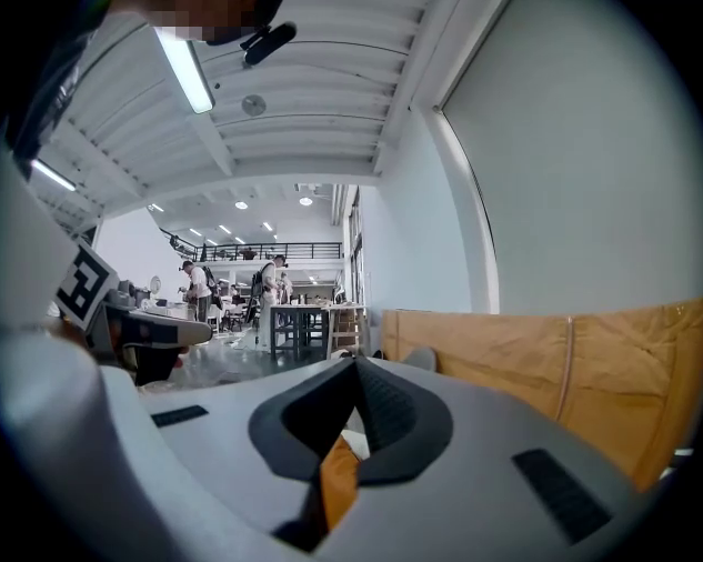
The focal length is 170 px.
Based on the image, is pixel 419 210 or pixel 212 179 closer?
pixel 419 210

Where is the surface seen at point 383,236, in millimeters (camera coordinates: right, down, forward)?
(398, -555, 2001)

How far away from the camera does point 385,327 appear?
1.684m

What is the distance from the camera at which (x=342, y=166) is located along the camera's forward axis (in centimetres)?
189.4

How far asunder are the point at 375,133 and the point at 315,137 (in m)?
0.687

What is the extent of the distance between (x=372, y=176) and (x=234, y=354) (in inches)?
130.95

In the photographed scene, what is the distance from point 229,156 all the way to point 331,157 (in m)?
1.318

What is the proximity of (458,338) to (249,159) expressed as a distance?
281.4 centimetres

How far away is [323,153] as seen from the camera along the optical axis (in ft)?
5.911

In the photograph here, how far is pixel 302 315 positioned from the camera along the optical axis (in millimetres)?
2320

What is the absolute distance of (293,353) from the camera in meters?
2.431

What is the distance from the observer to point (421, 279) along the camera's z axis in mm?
1177

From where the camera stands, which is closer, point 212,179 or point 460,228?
point 460,228

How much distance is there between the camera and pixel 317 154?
5.929 ft

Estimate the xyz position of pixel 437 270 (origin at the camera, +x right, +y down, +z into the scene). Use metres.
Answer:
(0.540, -0.064, 0.988)

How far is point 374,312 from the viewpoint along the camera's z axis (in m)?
2.427

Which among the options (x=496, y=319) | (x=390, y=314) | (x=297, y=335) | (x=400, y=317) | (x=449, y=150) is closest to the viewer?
(x=496, y=319)

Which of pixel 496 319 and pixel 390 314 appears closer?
pixel 496 319

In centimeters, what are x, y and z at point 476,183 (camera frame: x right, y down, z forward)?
(74.8, -57.5, 76.7)

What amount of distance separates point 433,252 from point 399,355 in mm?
908

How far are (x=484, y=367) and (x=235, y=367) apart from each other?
2.585m

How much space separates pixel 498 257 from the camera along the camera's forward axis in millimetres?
702

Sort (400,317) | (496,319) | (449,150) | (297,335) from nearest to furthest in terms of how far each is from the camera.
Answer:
(496,319) → (449,150) → (400,317) → (297,335)
